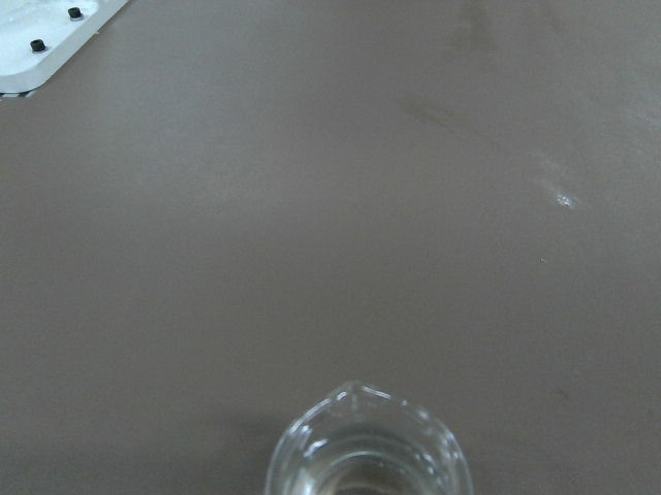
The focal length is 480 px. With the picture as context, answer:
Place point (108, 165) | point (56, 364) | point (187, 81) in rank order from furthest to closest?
point (187, 81), point (108, 165), point (56, 364)

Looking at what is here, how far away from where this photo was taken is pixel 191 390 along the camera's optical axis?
0.20 meters

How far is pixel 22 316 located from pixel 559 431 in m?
0.24

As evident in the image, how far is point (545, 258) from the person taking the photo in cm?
23.8

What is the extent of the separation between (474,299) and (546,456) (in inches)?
2.83

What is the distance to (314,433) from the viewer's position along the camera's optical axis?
0.18 metres

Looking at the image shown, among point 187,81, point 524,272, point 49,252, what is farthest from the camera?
point 187,81

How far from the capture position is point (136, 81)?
0.37 metres

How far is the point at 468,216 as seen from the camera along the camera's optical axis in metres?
0.26

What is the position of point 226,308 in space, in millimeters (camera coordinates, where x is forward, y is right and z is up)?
(226, -50, -30)

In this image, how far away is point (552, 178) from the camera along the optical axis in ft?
0.90

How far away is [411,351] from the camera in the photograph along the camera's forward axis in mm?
207

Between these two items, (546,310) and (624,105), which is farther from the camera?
(624,105)

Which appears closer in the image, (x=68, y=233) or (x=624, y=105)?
(x=68, y=233)

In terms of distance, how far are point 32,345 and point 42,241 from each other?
68mm

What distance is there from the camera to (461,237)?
9.83 inches

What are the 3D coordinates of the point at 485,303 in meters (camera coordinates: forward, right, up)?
(0.222, 0.072, -0.027)

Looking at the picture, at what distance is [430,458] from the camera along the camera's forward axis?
17.3 cm

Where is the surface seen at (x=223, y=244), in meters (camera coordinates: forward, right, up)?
(0.254, -0.057, 0.001)

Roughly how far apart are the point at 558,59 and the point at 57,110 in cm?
37.7

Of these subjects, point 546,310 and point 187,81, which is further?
point 187,81

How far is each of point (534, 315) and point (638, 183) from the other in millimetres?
119

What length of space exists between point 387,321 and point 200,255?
104 millimetres
